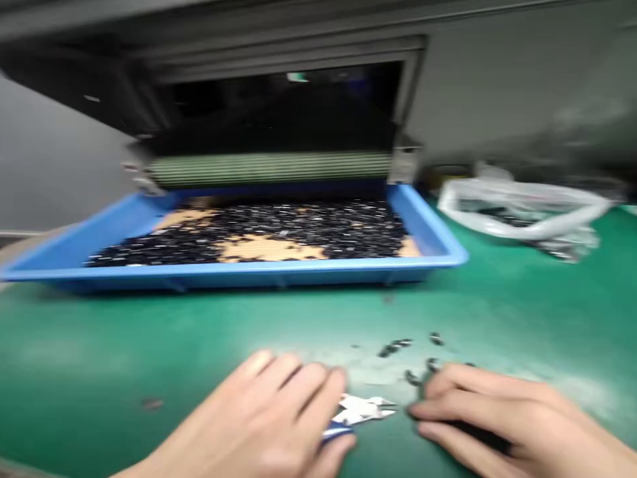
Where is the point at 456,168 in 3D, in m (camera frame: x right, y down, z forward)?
(0.328, -0.222, 0.510)

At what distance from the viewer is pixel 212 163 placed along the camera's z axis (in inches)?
14.56

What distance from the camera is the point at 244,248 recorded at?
35.6cm

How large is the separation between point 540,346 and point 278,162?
0.456m

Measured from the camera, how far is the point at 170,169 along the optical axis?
378 mm

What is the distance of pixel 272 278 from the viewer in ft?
0.884

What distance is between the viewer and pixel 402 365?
20.5 centimetres

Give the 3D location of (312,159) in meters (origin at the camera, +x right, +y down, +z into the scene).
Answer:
(-0.011, -0.179, 0.365)

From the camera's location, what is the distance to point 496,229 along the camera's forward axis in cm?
33.1

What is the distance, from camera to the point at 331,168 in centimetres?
37.7

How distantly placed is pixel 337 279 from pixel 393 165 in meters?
0.277

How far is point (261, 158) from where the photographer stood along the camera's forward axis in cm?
36.6

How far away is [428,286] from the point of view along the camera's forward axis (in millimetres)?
280

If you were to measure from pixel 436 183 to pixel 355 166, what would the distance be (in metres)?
0.258

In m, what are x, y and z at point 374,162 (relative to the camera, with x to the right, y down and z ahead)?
(0.095, -0.174, 0.366)

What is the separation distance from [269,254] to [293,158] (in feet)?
0.717

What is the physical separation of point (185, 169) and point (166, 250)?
0.191 meters

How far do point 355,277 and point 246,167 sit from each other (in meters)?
0.307
